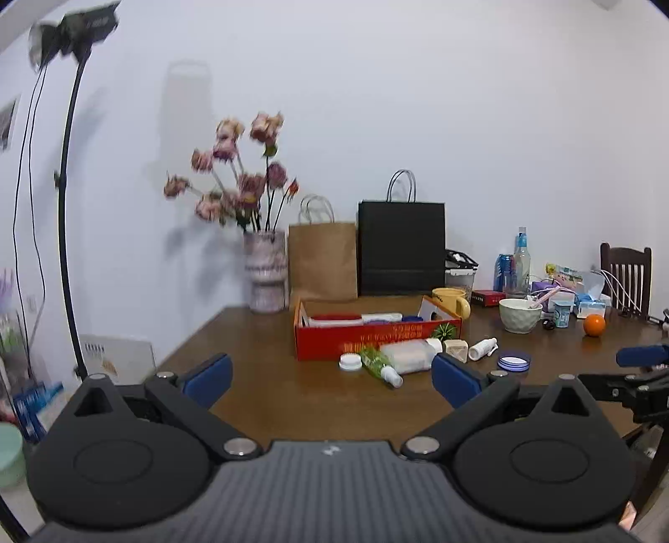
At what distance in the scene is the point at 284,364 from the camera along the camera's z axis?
55.4cm

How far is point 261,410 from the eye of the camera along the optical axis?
40.3 cm

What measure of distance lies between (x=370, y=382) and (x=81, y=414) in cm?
45.9

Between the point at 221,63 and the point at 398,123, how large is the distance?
0.666 meters

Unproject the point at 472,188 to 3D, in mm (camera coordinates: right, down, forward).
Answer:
(473, -308, 954)

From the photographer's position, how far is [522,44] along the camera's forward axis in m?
0.845

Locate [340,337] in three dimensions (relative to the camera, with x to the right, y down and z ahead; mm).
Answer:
(12, 107, 560)

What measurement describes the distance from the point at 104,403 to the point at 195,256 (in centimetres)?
100.1

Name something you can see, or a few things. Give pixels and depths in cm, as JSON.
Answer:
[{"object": "red cardboard box", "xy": [376, 338], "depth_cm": 56.4}]

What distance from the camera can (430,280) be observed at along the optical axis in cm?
88.8

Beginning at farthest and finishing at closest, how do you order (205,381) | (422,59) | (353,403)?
1. (422,59)
2. (353,403)
3. (205,381)

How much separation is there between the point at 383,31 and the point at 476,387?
1.208 m

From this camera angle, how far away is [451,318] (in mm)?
613

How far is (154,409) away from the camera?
79 mm

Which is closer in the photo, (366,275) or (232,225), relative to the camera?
(366,275)

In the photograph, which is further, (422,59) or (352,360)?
(422,59)

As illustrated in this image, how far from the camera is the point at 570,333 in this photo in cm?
62.3

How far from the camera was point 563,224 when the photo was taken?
3.196 feet
